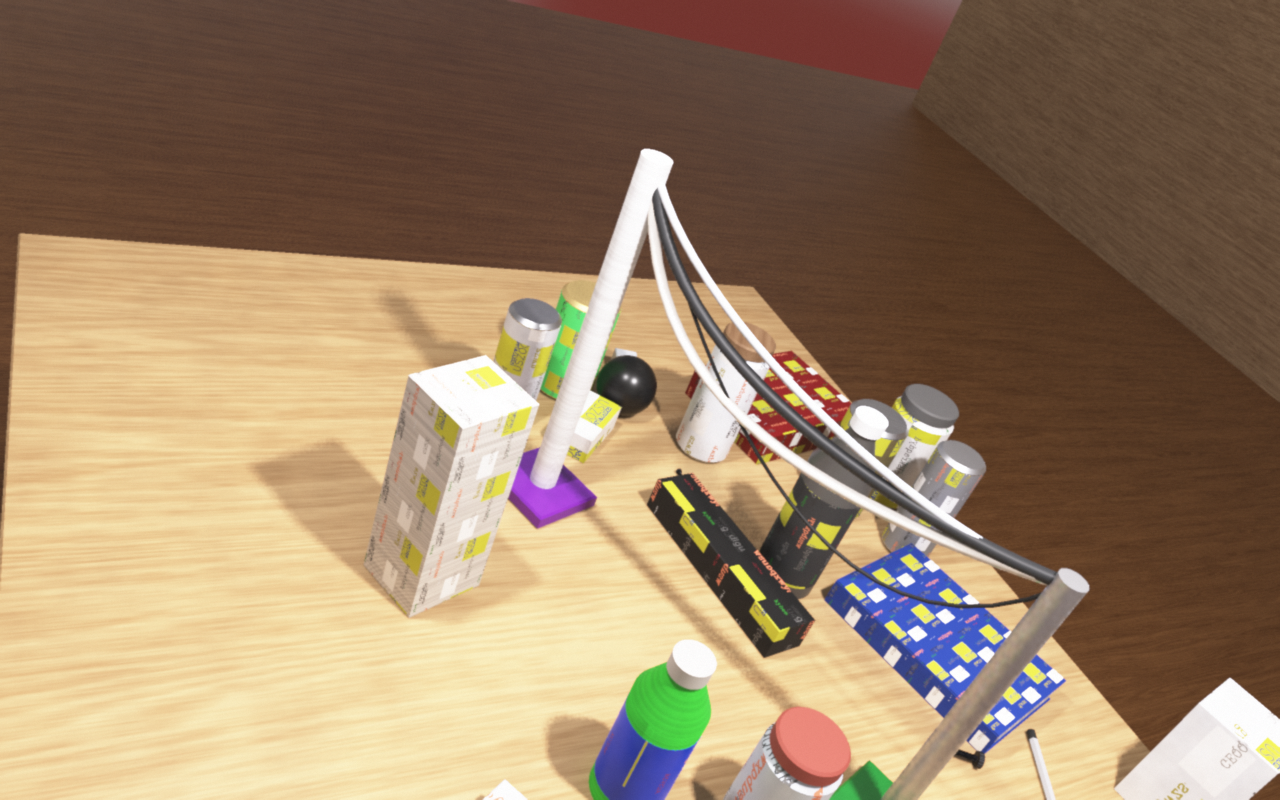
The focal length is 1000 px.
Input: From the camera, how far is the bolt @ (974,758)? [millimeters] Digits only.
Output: 853
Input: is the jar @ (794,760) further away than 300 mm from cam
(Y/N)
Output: Y
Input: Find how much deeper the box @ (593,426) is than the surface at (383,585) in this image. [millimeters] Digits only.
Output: 218
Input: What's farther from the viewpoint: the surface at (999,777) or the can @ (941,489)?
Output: can @ (941,489)
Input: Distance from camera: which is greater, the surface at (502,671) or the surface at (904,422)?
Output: surface at (904,422)
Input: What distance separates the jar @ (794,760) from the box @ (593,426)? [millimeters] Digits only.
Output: 442
